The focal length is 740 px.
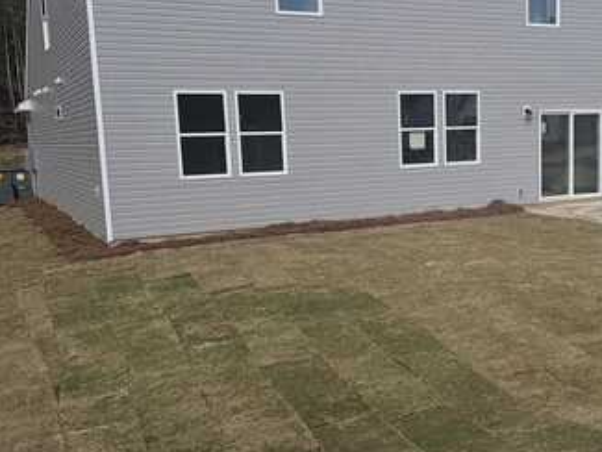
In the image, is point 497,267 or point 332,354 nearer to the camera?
point 332,354

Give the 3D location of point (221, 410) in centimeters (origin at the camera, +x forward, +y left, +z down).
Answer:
(601, 61, 146)

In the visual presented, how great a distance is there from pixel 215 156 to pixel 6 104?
4007 cm

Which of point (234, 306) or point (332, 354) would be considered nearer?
point (332, 354)

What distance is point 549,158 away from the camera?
50.1 feet

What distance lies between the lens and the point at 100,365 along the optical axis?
723cm

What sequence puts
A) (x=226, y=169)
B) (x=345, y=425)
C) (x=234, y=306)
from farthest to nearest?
(x=226, y=169) > (x=234, y=306) > (x=345, y=425)

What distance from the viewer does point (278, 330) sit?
7.56 meters

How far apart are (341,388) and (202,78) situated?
297 inches

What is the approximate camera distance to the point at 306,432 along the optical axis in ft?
18.1

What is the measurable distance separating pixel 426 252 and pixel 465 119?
4.84m

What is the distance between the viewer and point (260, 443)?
5421 mm

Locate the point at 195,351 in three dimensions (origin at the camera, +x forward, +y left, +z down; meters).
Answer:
(7.28, 0.98, 1.19)

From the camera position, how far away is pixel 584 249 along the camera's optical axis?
1032cm

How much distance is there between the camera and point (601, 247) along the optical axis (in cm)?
1037

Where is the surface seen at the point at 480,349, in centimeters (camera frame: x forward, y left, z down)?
(670, -166, 115)

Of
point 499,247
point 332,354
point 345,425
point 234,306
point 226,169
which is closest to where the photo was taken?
point 345,425

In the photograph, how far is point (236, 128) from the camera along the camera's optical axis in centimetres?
1274

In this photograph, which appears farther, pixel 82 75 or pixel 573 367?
pixel 82 75

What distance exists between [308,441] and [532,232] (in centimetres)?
763

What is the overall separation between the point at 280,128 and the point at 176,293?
474 centimetres

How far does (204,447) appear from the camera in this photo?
18.0 ft

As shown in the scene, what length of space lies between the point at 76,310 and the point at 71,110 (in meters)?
6.92
